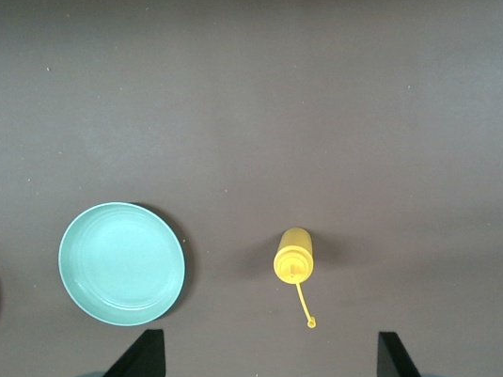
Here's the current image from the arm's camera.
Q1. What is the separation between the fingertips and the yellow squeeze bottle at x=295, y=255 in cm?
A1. The gap between the jaw tips and the yellow squeeze bottle at x=295, y=255 is about 26.4 centimeters.

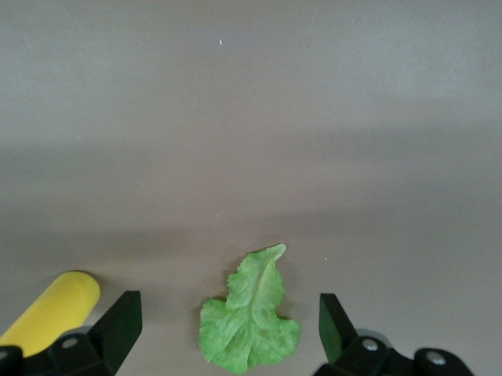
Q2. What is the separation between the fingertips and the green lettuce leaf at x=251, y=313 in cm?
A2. The gap between the jaw tips and the green lettuce leaf at x=251, y=313 is about 19.2 centimeters.

